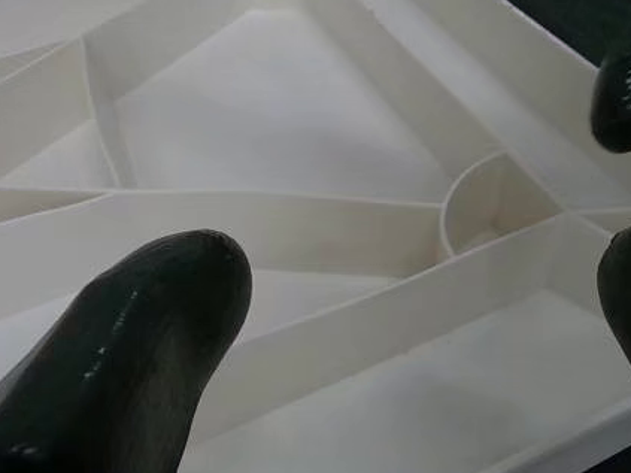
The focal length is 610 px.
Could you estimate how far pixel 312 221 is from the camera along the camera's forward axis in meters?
0.176

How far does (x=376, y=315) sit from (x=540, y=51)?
0.439 ft

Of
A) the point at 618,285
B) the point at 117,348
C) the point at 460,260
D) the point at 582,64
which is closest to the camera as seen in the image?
the point at 117,348

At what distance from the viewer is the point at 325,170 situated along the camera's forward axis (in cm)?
22.3

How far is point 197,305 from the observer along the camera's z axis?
8.4 centimetres

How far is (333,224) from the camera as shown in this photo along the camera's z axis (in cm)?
17.6

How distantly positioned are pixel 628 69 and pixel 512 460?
0.268ft

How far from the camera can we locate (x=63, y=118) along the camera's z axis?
0.791 ft

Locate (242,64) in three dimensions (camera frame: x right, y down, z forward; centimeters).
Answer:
(-3.3, -7.7, 27.4)

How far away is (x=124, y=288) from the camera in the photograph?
0.074 meters

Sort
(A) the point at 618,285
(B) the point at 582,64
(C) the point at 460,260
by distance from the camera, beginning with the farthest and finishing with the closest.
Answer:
(B) the point at 582,64 > (C) the point at 460,260 > (A) the point at 618,285

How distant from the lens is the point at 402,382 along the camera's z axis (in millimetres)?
157

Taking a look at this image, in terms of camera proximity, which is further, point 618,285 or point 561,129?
point 561,129

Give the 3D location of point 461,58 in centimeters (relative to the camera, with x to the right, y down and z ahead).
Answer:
(6.4, -7.8, 26.1)

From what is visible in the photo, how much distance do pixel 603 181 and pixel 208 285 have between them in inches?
6.35

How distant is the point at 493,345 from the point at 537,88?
0.115m

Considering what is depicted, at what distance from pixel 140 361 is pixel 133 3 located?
0.251m

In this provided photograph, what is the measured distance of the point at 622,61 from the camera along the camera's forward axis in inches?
4.55

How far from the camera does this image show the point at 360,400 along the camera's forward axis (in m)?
0.156

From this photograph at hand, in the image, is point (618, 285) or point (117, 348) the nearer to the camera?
point (117, 348)

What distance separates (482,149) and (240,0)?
0.531ft

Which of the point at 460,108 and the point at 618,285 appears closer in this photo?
the point at 618,285

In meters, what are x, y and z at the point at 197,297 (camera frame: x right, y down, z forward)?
(-0.016, 0.008, 0.084)
